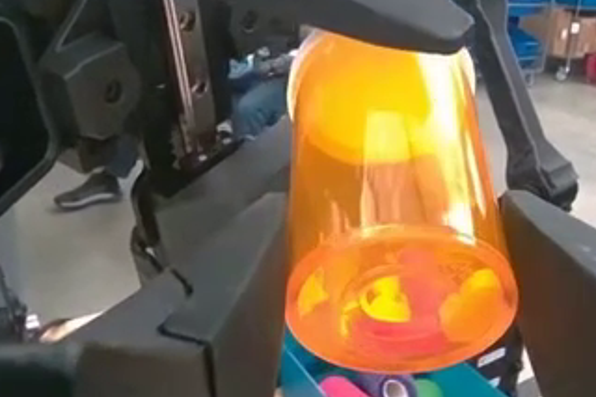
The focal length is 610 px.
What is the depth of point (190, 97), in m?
0.171
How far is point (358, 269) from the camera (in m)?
0.101
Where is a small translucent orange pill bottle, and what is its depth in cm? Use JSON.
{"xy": [401, 286], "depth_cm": 10.3}
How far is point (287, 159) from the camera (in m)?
0.183
